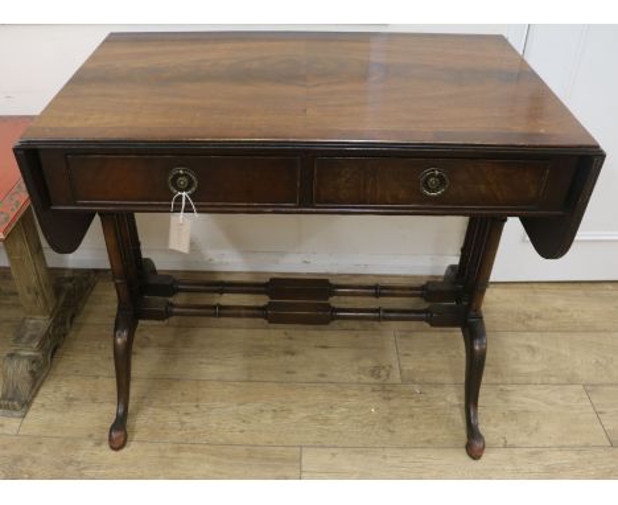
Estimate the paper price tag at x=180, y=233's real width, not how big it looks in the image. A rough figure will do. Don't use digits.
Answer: three centimetres
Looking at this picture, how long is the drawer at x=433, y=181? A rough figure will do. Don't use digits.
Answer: thirty-nine centimetres
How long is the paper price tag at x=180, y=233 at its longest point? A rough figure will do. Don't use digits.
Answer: six centimetres
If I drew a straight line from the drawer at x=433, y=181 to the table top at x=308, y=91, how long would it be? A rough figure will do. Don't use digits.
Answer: twenty-five centimetres
